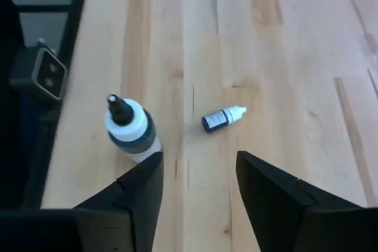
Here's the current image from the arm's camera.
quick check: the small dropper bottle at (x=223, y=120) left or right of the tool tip Right
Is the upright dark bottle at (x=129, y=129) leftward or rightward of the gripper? Left
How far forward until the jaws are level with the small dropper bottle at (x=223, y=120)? About 12.7 cm
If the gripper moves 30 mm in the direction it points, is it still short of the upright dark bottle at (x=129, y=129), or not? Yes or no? Yes
